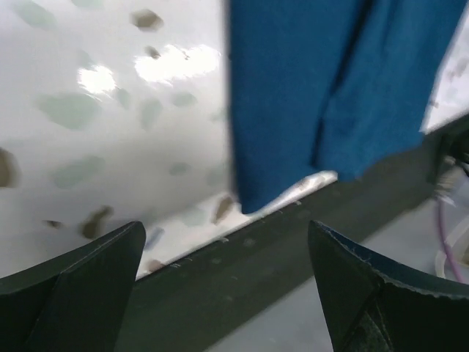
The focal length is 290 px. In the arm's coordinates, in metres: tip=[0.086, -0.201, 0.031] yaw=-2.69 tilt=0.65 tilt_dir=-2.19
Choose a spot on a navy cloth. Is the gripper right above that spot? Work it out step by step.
Navy cloth: at (333, 77)
Going straight down, the gripper lands at: (200, 200)
Error right in the picture ≈ 0.093 m
Error up in the picture ≈ 0.061 m
Picture right, in the arm's axes = (cos(yaw), sin(yaw)) = (cos(-2.69), sin(-2.69)) = (-0.900, -0.436)
Picture up, in the arm's axes = (-sin(yaw), cos(yaw)) = (0.436, -0.900)
Move = error right × picture right + error up × picture up = 0.093 × (-0.900, -0.436) + 0.061 × (0.436, -0.900) = (-0.057, -0.095) m
Target = tip + move = (0.086, -0.201) + (-0.057, -0.095) = (0.029, -0.296) m
Distance to move = √((-0.057)² + (-0.095)²) = 0.111 m
Lined up (within 0.02 m)? 0.111 ≥ 0.02, so no
